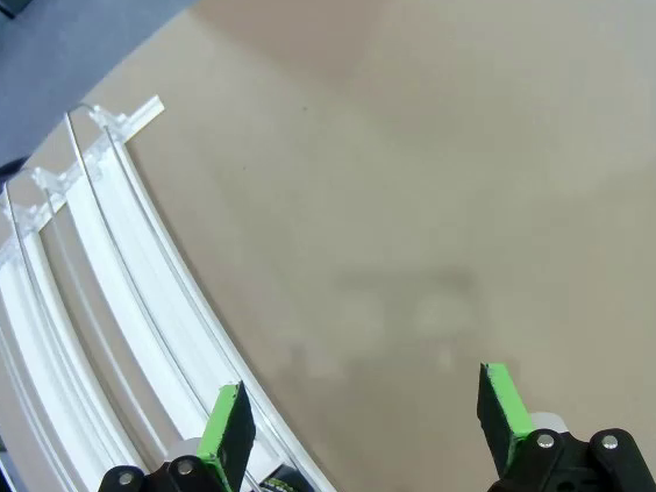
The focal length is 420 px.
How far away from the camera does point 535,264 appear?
227 mm

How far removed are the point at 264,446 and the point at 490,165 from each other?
221 mm

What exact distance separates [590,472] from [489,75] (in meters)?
0.248

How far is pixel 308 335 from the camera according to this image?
0.246m

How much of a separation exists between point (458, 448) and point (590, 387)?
8.9 cm

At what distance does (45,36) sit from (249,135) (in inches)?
65.18

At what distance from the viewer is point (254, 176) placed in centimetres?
27.0

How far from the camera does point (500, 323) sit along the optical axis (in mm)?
226

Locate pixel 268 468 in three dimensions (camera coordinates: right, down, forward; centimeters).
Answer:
(-3.9, 13.6, 23.2)

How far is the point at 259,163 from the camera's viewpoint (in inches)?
10.65

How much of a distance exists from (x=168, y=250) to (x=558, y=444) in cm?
25.1

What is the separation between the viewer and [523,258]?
0.229 meters

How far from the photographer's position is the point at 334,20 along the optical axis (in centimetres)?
28.0

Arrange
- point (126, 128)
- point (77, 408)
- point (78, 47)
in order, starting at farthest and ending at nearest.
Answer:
point (78, 47) > point (126, 128) > point (77, 408)

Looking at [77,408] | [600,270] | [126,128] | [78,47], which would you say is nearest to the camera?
[600,270]

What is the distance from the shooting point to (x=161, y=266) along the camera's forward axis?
0.879 ft

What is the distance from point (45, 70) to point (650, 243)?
5.741 feet

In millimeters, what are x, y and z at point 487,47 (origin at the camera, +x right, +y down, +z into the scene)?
(108, -139, 255)

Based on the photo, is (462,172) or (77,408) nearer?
(462,172)

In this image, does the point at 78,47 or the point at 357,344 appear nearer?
the point at 357,344

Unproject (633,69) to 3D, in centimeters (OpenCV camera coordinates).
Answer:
(22.1, -13.4, 23.2)

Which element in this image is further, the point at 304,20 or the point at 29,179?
the point at 29,179

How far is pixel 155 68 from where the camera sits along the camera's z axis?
30.5 cm
